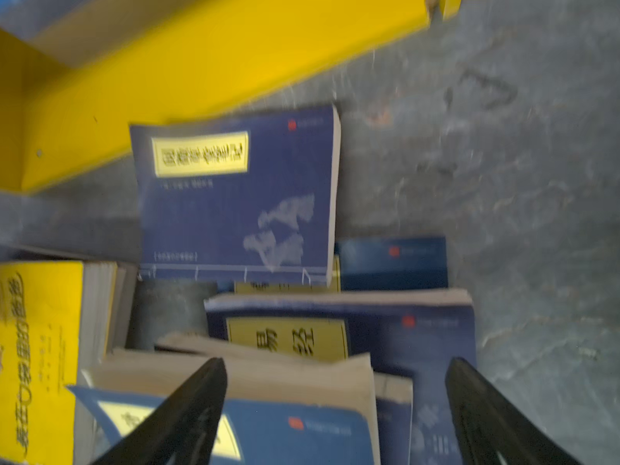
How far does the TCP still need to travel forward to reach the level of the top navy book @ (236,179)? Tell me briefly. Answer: 0.151m or so.
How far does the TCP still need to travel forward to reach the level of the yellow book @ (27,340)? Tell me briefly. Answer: 0.086m or so.
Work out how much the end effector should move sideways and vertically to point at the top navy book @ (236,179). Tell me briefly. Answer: Shift it 0.079m left and 0.021m up.
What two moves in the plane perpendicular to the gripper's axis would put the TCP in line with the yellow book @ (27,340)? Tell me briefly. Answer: The gripper should go 0.239m left and 0.080m down.
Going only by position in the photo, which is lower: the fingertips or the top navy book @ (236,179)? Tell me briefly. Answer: The fingertips are lower in the photo.
